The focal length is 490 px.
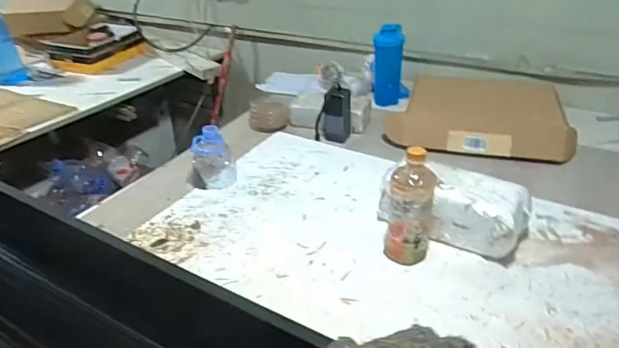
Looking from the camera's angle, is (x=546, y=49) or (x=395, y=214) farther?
(x=546, y=49)

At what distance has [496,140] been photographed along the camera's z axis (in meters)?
1.164

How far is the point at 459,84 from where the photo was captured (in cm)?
118.3

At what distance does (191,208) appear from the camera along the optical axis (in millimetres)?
1002

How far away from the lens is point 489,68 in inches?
60.55

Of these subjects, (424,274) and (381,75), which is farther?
(381,75)

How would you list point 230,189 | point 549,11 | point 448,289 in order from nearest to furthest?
point 448,289 < point 230,189 < point 549,11

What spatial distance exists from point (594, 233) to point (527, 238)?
0.394 ft

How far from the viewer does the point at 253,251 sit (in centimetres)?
87.5

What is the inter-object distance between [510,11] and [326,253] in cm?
100.2

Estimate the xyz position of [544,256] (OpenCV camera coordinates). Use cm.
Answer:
(42.6, 14.9, 88.0)

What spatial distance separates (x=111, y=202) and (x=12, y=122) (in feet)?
2.350

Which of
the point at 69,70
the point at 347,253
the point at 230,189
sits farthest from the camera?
the point at 69,70

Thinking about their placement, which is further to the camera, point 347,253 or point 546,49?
point 546,49

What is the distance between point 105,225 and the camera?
95.4 centimetres

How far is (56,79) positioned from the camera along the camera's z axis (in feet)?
6.023

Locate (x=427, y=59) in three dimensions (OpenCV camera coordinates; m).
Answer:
(0.392, -0.381, 1.617)

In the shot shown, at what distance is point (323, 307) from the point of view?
754 millimetres

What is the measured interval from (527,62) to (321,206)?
2.891 ft

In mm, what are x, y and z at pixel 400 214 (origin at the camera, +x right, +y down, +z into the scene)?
(149, 66, 792)

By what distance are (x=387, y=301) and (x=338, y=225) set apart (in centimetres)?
21.2

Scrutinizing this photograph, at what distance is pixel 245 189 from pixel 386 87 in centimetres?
61.0

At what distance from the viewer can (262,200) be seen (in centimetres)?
102.6
